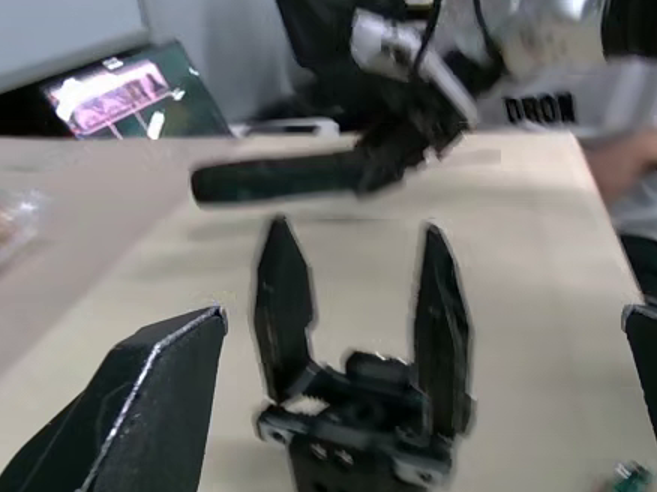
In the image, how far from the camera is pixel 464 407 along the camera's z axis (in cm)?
19.9

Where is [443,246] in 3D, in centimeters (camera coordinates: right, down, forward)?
(3.4, 0.0, 17.7)

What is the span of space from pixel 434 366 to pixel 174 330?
0.12 m

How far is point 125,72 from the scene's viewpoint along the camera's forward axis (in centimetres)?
99.0

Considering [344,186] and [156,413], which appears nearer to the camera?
[156,413]

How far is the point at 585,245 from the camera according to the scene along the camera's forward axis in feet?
1.41

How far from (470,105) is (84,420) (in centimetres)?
43.8

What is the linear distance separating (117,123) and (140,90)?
7.6 centimetres

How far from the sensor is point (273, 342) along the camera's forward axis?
218 millimetres

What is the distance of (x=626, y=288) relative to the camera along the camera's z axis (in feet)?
1.23

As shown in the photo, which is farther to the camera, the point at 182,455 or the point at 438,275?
the point at 438,275

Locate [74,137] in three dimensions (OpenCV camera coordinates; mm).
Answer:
(-380, -163, 920)

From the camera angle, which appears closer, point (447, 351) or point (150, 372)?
point (150, 372)

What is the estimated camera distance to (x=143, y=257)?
0.49 m

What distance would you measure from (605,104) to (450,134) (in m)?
0.55

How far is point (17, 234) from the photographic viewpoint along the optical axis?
0.50 metres

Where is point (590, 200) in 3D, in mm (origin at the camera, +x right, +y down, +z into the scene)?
(224, -41, 493)

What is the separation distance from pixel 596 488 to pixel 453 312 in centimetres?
12.9

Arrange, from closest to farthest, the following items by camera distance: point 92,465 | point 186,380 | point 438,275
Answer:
point 92,465 → point 186,380 → point 438,275

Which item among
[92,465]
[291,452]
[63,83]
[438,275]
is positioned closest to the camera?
[92,465]

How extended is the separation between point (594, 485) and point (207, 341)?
0.22 meters

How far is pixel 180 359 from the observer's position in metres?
0.08

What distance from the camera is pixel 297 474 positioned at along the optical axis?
221mm
